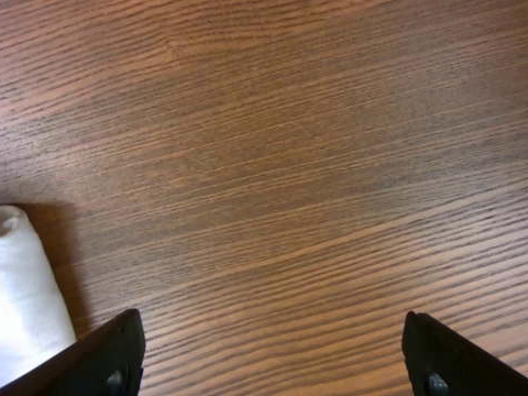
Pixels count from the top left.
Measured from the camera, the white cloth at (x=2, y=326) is 19 centimetres away.
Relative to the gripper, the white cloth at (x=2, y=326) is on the left.
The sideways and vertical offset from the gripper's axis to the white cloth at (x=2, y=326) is 15 centimetres left and 7 centimetres down.
